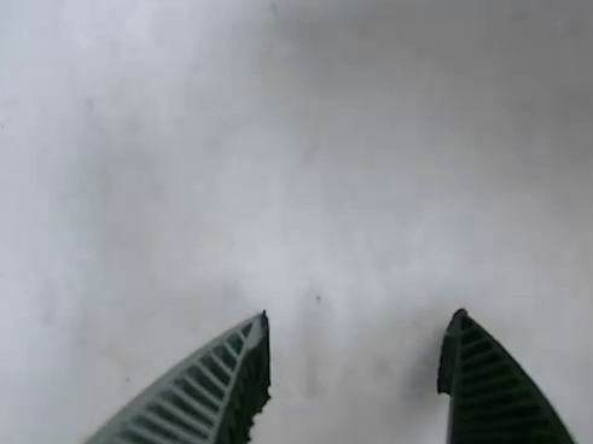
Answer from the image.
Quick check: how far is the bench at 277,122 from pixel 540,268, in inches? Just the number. 3.4
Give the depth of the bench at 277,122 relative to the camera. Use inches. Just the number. 6.6
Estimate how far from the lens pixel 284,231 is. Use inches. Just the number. 6.4
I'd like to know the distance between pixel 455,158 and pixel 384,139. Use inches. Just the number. 0.8
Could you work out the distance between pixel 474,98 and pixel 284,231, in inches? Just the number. 2.6
